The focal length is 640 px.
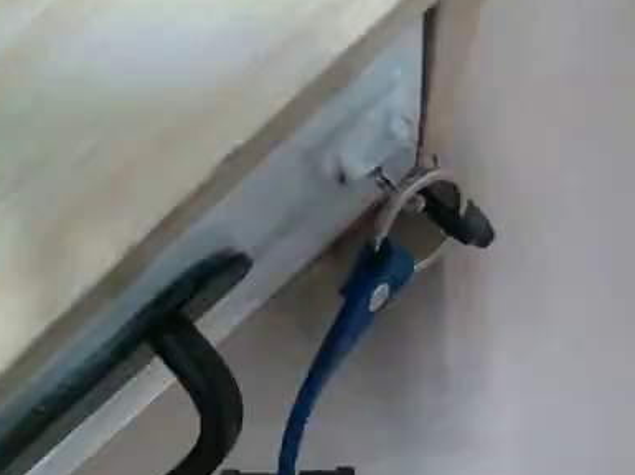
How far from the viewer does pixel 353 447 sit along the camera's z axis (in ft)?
0.950

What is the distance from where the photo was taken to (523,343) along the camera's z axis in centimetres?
28.1

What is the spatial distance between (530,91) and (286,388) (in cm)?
17.2

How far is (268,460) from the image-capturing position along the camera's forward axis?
0.967 ft

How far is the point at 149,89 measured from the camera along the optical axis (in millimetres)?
91

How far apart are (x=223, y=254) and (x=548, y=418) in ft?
0.664

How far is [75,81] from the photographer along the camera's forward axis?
92 mm

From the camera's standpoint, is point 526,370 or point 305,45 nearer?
point 305,45

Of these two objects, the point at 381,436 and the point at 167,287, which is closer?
the point at 167,287

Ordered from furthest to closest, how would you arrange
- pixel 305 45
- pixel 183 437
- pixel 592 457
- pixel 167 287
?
pixel 183 437 → pixel 592 457 → pixel 167 287 → pixel 305 45

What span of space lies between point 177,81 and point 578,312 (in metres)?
0.237

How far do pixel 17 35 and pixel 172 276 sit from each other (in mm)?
51

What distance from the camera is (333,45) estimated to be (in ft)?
0.287

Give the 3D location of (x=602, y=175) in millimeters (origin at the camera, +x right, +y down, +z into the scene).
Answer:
(124, -27, 278)

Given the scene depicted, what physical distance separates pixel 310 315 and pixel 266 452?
0.069 m

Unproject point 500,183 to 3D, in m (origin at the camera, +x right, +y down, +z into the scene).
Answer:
(0.081, -0.023, 0.285)

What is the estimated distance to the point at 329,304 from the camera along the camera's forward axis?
0.293 meters

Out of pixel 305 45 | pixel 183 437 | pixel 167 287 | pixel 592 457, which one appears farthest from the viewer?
pixel 183 437

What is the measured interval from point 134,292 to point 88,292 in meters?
0.026

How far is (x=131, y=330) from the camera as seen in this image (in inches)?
5.19

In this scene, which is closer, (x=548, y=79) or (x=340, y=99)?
(x=340, y=99)

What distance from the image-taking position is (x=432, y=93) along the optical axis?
0.153 meters

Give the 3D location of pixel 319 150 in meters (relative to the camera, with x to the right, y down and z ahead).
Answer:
(0.000, -0.016, 0.125)
